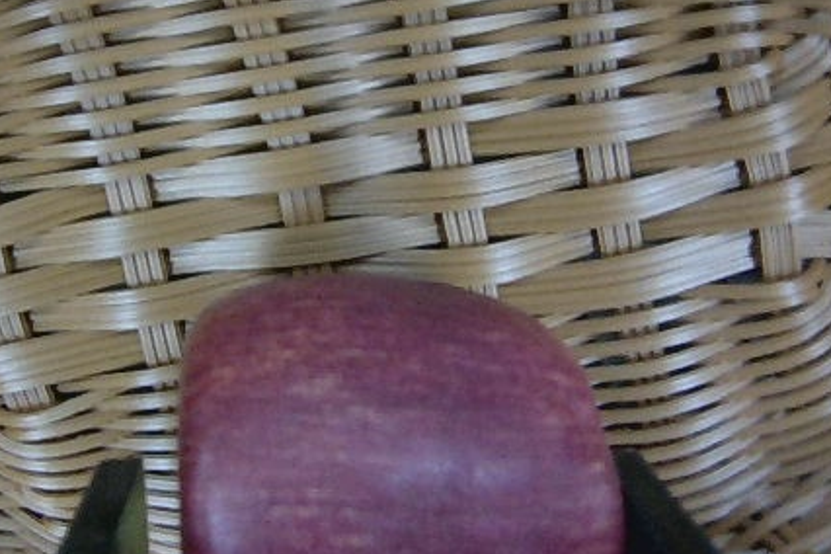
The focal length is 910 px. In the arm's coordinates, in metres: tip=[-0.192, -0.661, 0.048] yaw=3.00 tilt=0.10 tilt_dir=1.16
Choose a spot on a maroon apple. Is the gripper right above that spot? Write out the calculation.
Maroon apple: pixel (398, 467)
Spot straight below the gripper: (363, 490)
Offset right in the picture ≈ 0.004 m
Offset up in the picture ≈ 0.022 m
Picture right, in the arm's axes = (cos(yaw), sin(yaw)) = (cos(3.00), sin(3.00)) = (-0.990, 0.141)
Picture up, in the arm's axes = (-sin(yaw), cos(yaw)) = (-0.141, -0.990)
Move = offset right × picture right + offset up × picture up = 0.004 × (-0.990, 0.141) + 0.022 × (-0.141, -0.990) = (-0.007, -0.021) m
Goal = tip + move = (-0.192, -0.661) + (-0.007, -0.021) = (-0.199, -0.682) m
Distance to move = √((-0.007)² + (-0.021)²) = 0.022 m
Lined up (within 0.02 m)? 0.022 ≥ 0.02, so no
